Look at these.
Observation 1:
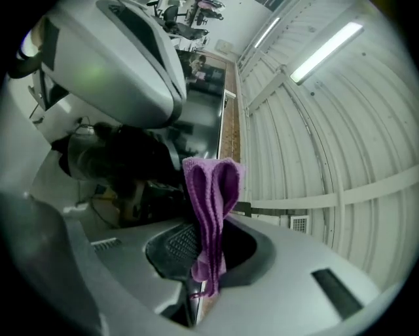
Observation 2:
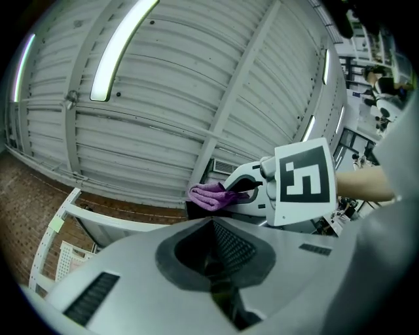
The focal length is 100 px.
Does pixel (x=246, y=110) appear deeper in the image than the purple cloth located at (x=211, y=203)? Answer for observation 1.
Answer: yes
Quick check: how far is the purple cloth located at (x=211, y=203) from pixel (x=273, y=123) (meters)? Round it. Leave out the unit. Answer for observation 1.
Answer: 1.9
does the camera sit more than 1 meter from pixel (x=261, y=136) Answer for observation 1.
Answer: yes
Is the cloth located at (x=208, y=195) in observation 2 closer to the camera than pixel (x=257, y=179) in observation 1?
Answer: yes
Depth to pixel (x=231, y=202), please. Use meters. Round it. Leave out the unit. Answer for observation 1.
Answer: 0.1
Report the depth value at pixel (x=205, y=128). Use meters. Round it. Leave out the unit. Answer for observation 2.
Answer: 1.3
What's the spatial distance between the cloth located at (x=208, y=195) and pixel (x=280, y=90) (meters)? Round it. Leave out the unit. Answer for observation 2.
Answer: 2.1
